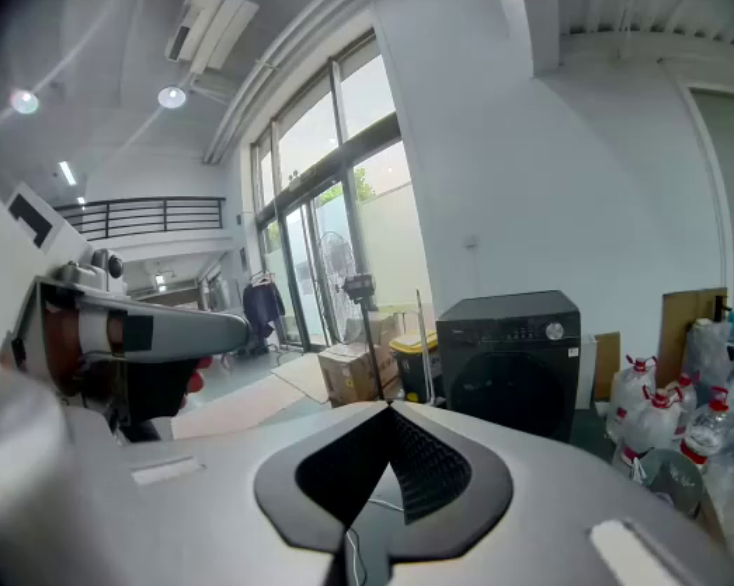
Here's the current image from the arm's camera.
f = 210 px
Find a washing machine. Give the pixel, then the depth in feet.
(x=512, y=348), 2.2 ft
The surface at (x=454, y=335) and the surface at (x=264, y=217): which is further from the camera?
The surface at (x=264, y=217).
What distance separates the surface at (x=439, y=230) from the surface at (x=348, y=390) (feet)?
Approx. 4.9 ft.
